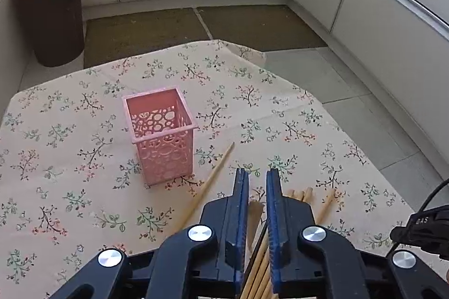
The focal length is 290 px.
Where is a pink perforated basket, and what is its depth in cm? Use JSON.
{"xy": [161, 134], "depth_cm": 29.7}
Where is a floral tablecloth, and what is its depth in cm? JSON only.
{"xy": [63, 223], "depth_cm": 28.3}
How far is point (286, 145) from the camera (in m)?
0.452
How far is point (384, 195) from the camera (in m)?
0.412
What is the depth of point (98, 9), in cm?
103.9
